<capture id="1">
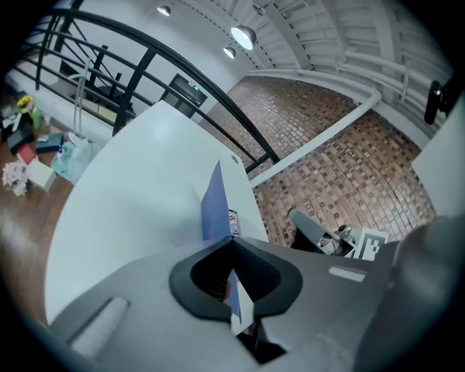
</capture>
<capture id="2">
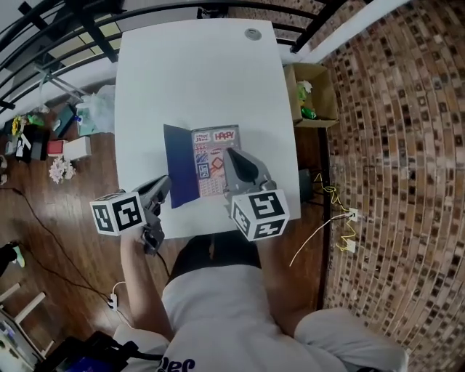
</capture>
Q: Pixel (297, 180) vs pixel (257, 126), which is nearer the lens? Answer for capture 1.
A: pixel (297, 180)
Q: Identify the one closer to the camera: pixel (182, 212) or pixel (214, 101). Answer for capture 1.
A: pixel (182, 212)
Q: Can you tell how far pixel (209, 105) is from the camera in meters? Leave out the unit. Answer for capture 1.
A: 5.05
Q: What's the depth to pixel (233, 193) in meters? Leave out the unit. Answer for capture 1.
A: 0.45
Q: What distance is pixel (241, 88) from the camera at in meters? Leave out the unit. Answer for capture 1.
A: 3.57
